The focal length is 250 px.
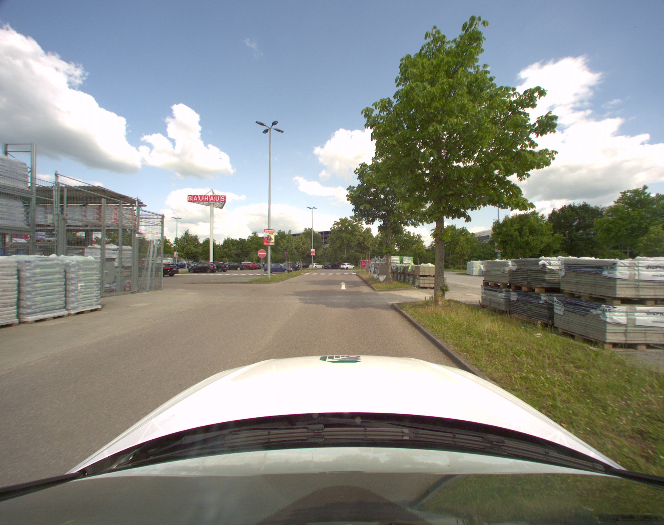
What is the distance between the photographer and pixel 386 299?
9.90 metres

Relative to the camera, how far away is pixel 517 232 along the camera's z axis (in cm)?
2695

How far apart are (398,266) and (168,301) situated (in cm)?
1351

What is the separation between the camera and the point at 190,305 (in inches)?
339

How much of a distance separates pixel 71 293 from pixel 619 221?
6667cm

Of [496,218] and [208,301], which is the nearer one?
[208,301]

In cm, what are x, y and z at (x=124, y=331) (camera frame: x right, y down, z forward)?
(-467, 153, 546)

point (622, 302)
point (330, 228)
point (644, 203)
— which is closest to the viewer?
point (622, 302)

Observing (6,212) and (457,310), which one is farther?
(6,212)

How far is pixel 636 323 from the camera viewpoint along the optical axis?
3.91 meters

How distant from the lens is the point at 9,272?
5.66 metres

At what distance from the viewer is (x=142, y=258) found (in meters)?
12.3

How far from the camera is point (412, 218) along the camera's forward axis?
13.8 m

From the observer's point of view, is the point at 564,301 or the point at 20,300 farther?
the point at 20,300

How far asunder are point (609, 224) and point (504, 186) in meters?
58.4

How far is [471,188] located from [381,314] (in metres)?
4.02

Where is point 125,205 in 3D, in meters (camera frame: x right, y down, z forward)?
(-11.56, -2.97, 13.58)

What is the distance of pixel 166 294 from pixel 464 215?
41.9ft

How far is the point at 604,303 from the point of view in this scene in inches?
154

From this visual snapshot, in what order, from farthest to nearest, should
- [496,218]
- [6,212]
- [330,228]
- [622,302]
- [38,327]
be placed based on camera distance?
[330,228] > [496,218] > [6,212] > [38,327] > [622,302]

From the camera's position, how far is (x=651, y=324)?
387cm

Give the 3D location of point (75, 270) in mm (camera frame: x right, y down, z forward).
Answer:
(-7339, 264, 6971)

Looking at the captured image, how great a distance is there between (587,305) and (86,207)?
18.9 m
